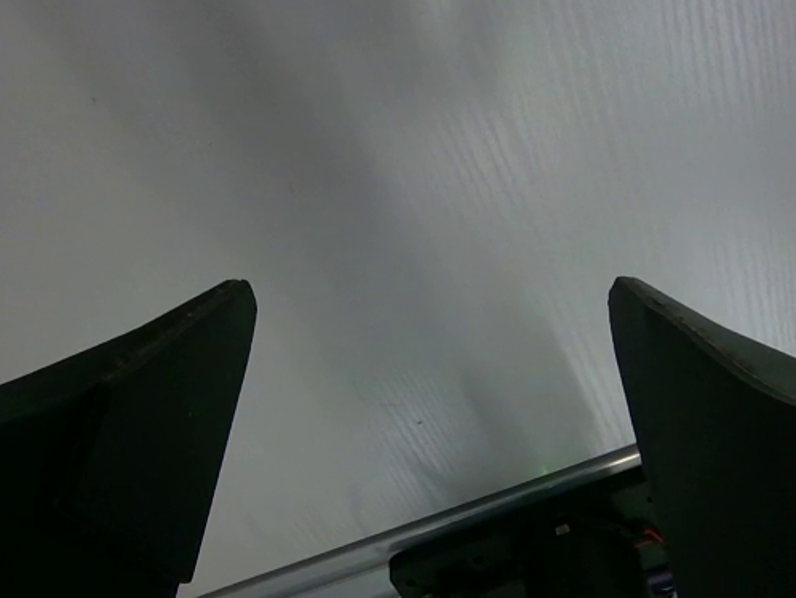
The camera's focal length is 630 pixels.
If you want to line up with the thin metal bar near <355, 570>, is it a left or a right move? left
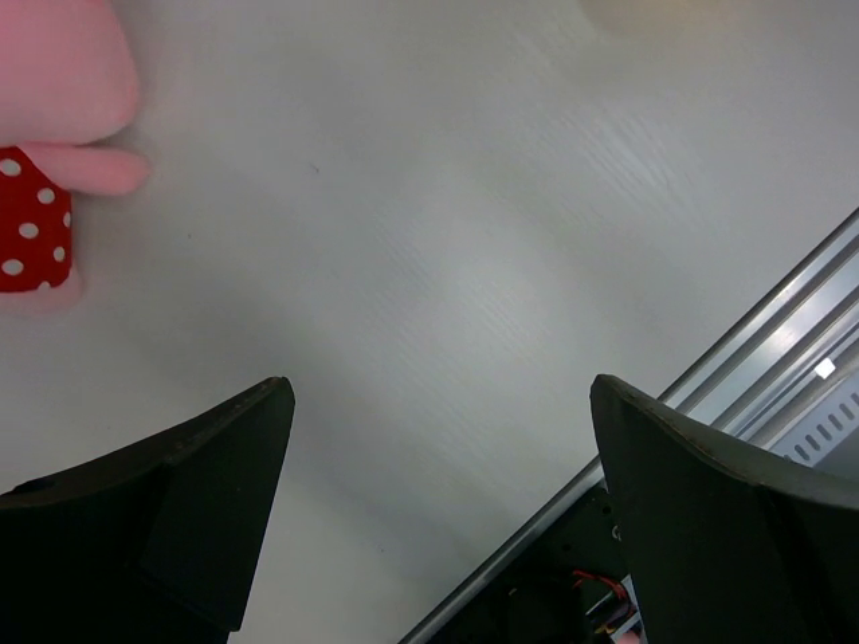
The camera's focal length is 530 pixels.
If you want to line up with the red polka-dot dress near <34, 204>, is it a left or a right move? left
